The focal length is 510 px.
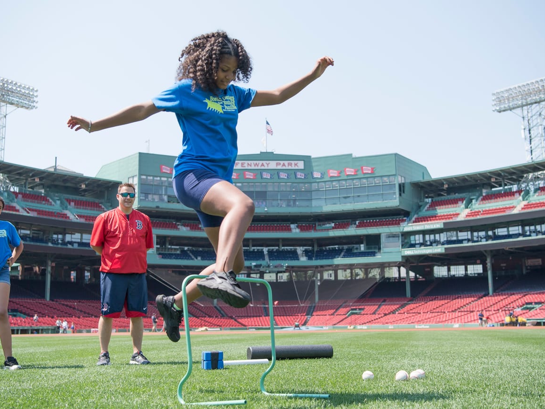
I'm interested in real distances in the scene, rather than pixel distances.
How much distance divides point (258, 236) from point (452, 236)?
19.2 meters

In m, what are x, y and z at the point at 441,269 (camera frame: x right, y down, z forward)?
(17.35, 6.65, 52.50)

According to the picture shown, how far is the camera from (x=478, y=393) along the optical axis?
3.84 m

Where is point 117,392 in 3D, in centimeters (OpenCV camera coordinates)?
(-123, 149, 407)

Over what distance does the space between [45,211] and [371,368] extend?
47296 millimetres

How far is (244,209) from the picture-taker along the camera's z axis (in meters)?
3.69

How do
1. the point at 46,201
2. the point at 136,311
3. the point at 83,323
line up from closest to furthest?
the point at 136,311 < the point at 83,323 < the point at 46,201

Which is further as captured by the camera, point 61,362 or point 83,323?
point 83,323

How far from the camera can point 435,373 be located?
17.6 feet

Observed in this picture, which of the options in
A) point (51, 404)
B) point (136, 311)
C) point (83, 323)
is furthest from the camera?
point (83, 323)

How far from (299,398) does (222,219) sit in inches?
61.0

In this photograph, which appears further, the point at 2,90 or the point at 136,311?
the point at 2,90

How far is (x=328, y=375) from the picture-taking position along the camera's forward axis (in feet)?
17.3

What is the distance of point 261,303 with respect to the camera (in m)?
54.0

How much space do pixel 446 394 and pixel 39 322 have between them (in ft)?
126

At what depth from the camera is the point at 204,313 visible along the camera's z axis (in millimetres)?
49162

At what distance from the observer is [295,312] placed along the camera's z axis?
168ft

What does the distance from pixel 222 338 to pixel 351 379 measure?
18175 mm

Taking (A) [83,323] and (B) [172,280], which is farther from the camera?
(B) [172,280]

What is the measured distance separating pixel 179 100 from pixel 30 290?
46946 mm

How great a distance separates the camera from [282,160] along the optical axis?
56.4 meters

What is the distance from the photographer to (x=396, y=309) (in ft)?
153

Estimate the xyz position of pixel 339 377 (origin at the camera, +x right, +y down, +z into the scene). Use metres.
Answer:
(0.67, 1.71, 5.05)
